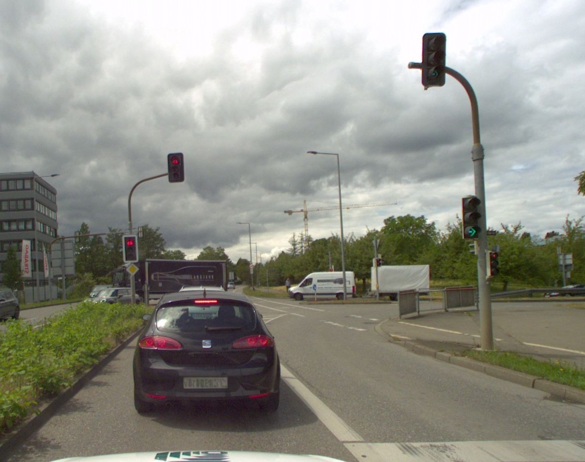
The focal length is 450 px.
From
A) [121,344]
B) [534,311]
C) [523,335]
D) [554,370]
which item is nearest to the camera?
[554,370]

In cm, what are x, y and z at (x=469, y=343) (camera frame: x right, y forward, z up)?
(371, 1083, -249)

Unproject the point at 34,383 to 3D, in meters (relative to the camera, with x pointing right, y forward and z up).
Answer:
(-2.62, 3.96, -1.52)

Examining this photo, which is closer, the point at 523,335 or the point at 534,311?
the point at 523,335

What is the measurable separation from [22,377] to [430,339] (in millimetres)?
9790

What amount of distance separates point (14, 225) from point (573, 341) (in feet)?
243

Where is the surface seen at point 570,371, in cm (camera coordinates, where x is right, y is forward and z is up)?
(379, 728, -202)

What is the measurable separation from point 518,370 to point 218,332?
5.07m

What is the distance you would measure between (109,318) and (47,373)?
834 centimetres

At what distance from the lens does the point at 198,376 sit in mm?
4547

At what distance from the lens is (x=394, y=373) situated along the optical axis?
25.7ft

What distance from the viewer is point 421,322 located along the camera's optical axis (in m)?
16.6

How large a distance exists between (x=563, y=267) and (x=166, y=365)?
50.9 metres

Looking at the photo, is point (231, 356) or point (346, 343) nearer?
point (231, 356)

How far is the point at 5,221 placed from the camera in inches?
2542

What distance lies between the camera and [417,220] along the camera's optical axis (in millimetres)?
67598

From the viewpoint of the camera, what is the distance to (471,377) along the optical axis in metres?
7.65

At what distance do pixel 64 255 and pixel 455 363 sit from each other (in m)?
38.5

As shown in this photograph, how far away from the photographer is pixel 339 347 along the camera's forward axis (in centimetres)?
1084

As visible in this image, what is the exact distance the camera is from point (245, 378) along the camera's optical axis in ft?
15.3

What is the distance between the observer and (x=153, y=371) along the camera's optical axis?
4510mm

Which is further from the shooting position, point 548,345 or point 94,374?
point 548,345

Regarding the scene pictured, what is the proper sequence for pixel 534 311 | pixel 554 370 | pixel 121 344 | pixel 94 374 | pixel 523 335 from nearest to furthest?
pixel 94 374, pixel 554 370, pixel 121 344, pixel 523 335, pixel 534 311
